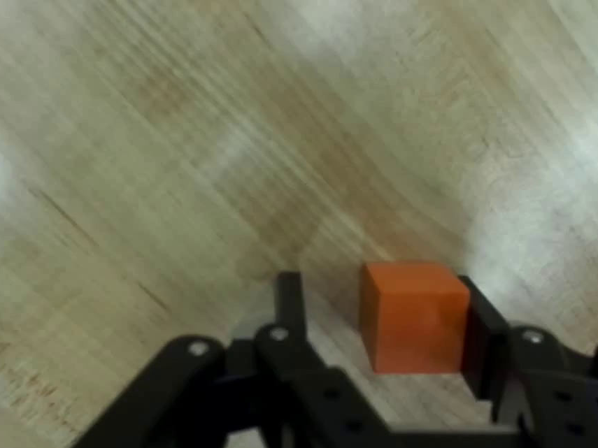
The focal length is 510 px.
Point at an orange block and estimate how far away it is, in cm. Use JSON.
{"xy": [415, 295], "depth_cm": 14.2}
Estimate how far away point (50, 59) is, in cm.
14.7
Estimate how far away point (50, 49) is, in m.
0.146
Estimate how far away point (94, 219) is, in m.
0.160
